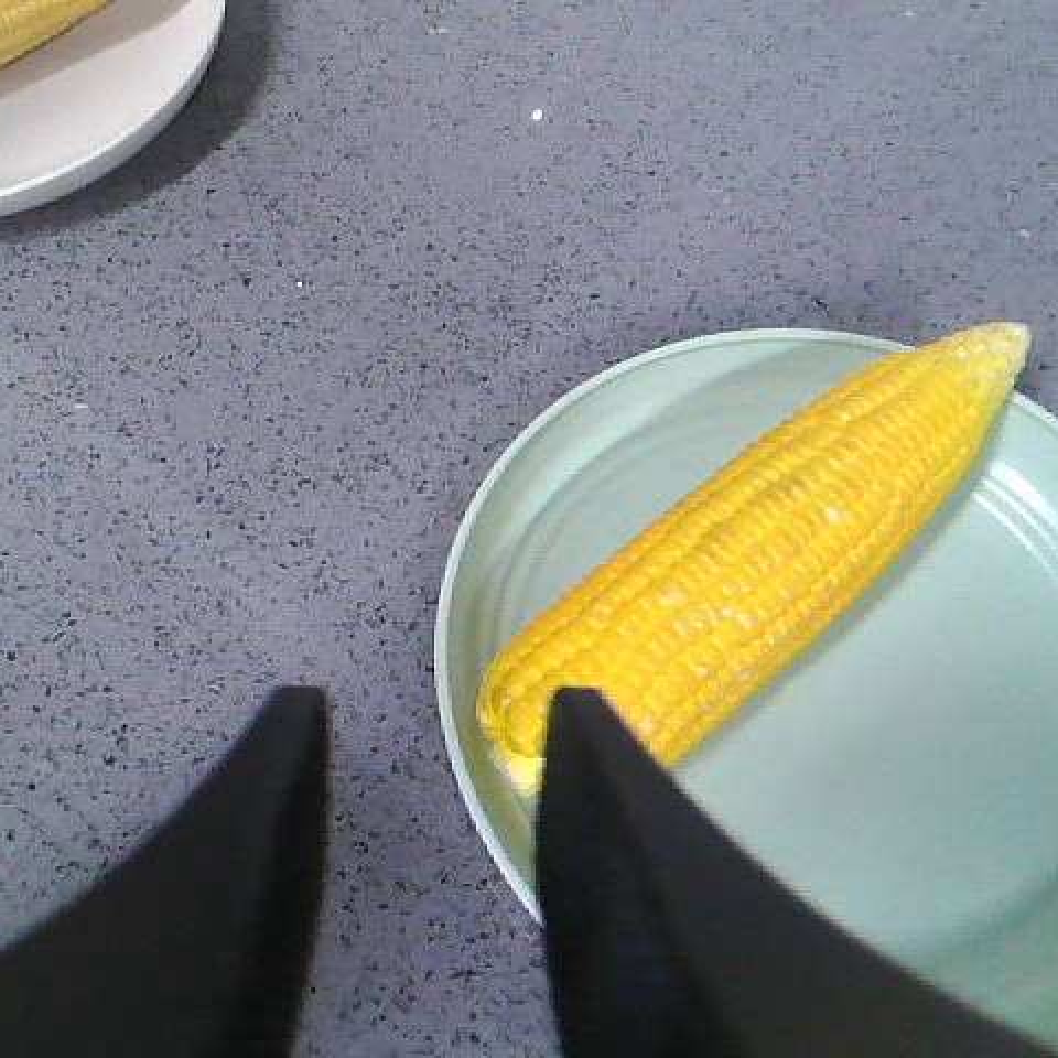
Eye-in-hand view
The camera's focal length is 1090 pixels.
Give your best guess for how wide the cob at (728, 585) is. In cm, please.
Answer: roughly 4.5 cm
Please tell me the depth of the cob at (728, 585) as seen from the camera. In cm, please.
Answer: roughly 25.6 cm
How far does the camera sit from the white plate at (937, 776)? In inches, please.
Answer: roughly 11.0 in
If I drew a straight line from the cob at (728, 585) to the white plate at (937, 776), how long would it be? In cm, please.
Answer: roughly 8.0 cm
